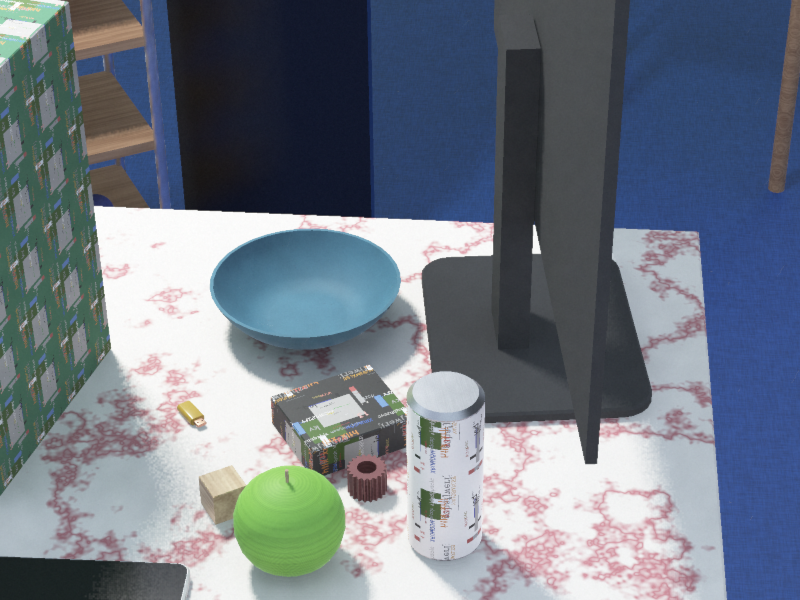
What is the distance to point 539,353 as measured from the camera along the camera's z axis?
148.2cm

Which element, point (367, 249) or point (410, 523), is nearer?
point (410, 523)

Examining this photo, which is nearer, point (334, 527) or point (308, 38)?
point (334, 527)

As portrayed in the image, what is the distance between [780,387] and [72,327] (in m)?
1.564

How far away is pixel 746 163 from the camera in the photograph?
328.0 centimetres

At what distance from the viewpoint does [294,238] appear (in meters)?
1.577

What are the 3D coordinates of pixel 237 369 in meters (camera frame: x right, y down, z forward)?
(-0.131, 0.056, 1.485)

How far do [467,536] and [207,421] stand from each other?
0.252 m

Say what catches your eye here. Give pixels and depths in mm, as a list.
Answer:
- gear (367,478): 1342 mm
- can (445,465): 1245 mm

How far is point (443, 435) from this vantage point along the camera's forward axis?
123.0 centimetres

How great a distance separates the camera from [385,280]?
1.538 meters

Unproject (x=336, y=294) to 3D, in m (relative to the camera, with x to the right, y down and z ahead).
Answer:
(-0.054, -0.005, 1.561)

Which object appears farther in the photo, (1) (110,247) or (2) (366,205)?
(2) (366,205)

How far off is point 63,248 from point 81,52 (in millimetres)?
979

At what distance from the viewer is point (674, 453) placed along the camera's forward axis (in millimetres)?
1395

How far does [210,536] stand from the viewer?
132.4 cm

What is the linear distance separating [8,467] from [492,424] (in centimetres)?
36.7

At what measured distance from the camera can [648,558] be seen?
1.302 metres
